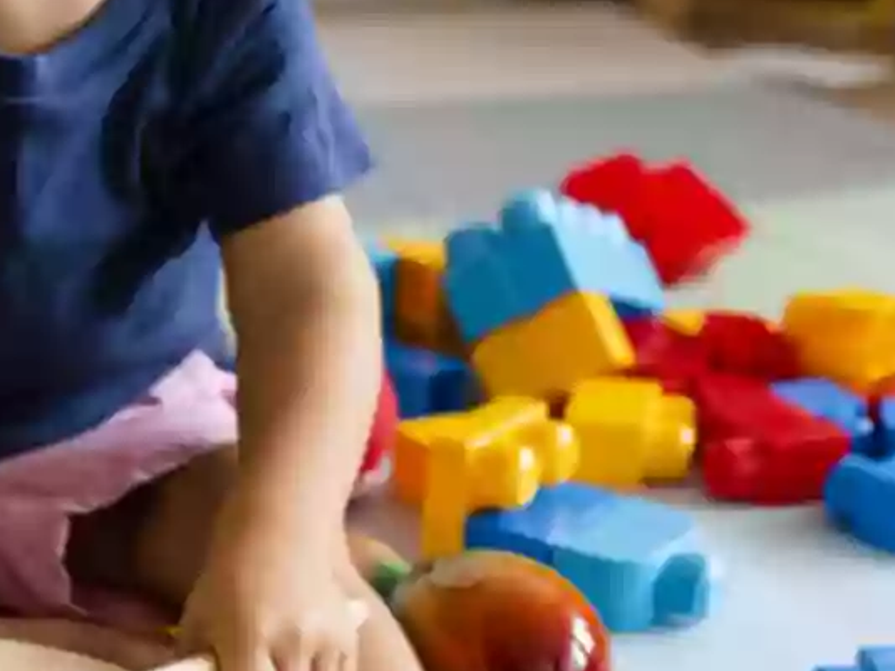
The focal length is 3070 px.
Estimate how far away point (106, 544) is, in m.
1.19
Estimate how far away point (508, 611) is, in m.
1.07
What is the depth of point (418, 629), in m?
1.09
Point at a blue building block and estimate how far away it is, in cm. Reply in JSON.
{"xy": [609, 552], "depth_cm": 121.7}
